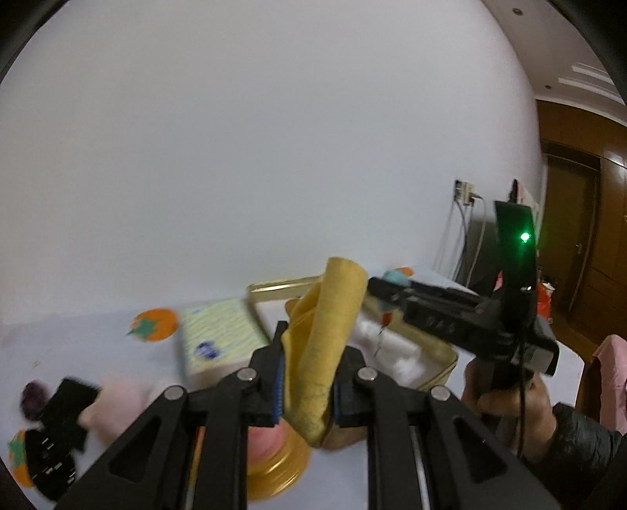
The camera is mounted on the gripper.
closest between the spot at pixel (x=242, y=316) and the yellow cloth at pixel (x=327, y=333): the yellow cloth at pixel (x=327, y=333)
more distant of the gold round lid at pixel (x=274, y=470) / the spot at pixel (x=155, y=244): the spot at pixel (x=155, y=244)
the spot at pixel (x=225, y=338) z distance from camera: 25.3 cm
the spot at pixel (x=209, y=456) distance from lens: 4.3 cm
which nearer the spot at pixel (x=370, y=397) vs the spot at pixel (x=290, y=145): the spot at pixel (x=370, y=397)
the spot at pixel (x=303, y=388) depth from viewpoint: 8.1 cm
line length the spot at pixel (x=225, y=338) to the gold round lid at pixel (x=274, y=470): 15.9 cm
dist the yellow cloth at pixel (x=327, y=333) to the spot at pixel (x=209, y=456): 6.0 cm
